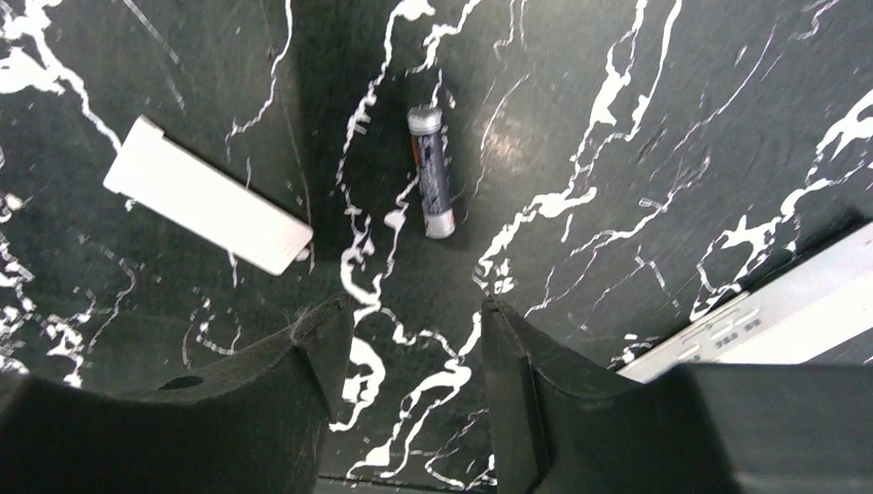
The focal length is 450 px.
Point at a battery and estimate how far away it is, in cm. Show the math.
Pixel: (430, 170)
Endpoints: (423, 104), (439, 239)
Span in pixels = √((439 - 423)² + (239 - 104)²) = 136 px
Actual span ≈ 4.4 cm
Distance from the camera = focal length × actual span / span in pixels = 450 × 4.4 / 136 = 14.6 cm
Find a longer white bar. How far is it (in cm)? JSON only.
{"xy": [763, 320], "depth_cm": 18.0}
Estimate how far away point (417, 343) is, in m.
0.196
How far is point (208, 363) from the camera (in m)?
0.193
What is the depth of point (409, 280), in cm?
17.5
